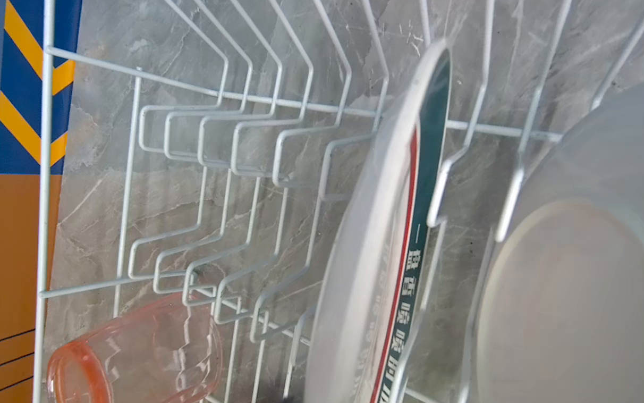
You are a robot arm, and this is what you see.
Input: depth check: pixel [67, 226] beyond pixel [177, 64]? (Y/N)
Output: Y.
Input: Give the depth of pixel [630, 342] relative to the camera. Give it in m. Digits only.
Output: 0.092
Input: Of pixel [257, 389] and pixel [8, 205], which has the smaller depth?
Output: pixel [257, 389]
Input: Could you figure out which of pixel [609, 297] and pixel [35, 91] is farther away?
Output: pixel [35, 91]
